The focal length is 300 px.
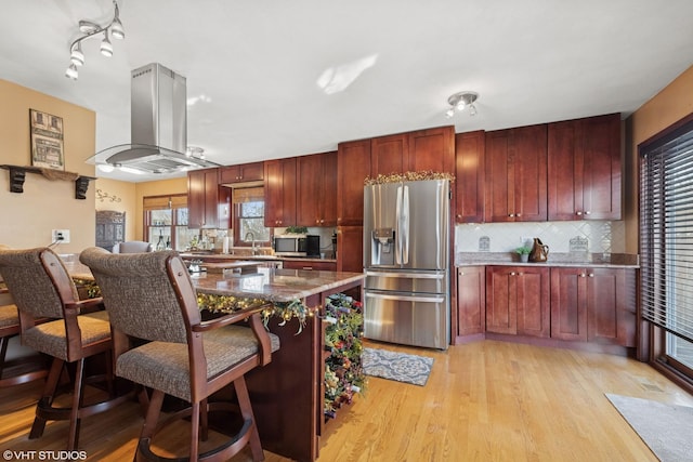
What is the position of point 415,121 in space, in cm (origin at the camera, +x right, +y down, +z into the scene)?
(74, -117, 324)

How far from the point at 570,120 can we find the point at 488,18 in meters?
2.14

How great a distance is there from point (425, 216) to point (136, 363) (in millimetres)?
2658

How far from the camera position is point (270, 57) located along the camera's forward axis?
6.89 ft

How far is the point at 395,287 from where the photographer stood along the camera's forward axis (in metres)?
3.28

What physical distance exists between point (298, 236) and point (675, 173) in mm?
4078

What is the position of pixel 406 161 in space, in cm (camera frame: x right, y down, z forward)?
(71, -81, 354)

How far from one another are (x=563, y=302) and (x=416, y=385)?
188cm

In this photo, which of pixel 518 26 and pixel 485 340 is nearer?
pixel 518 26

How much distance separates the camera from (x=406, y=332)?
3.20 meters

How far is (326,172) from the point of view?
439 centimetres

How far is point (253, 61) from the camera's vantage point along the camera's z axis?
214cm

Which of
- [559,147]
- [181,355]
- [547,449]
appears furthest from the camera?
[559,147]

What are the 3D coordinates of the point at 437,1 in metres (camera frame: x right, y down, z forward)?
(0.48, -1.21, 1.59)

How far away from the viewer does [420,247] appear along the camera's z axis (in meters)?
3.19

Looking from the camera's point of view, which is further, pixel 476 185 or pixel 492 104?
pixel 476 185

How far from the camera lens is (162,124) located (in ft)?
7.07

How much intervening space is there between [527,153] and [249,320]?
342 cm

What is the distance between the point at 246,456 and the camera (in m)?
1.54

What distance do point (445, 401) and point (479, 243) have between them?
2.22 metres

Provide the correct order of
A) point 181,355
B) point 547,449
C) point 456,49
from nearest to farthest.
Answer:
point 181,355, point 547,449, point 456,49

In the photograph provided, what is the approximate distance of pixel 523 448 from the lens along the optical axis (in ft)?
5.34

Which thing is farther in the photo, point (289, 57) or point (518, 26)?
point (289, 57)
